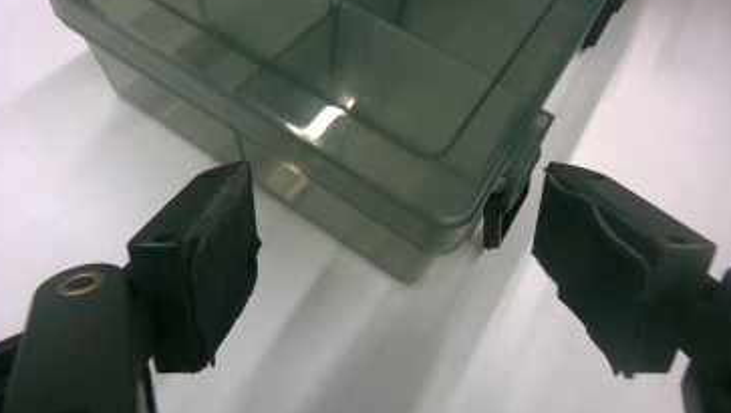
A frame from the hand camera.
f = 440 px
Question: In this picture, how far from the camera is the spot at (677, 409)? [inches]
Answer: 4.7 in

Question: Where in the image do you see a latch, and how far from the camera (in inches)? Answer 'NOT_FOUND' if you can't see it.
Answer: (500, 212), 4.8 in

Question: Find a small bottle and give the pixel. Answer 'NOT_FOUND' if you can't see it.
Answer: NOT_FOUND

